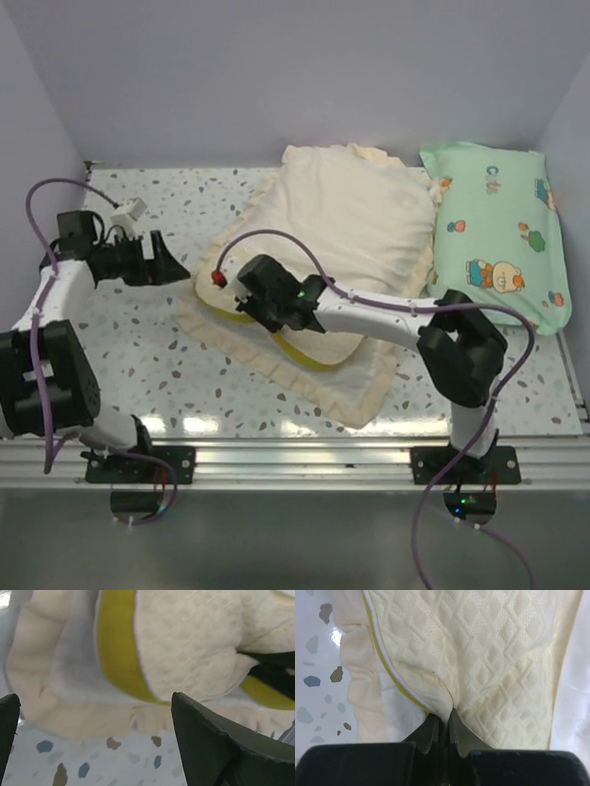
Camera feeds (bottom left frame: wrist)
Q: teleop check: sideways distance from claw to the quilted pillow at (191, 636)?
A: 7.5 cm right
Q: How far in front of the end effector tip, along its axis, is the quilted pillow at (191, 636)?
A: approximately 7.9 cm
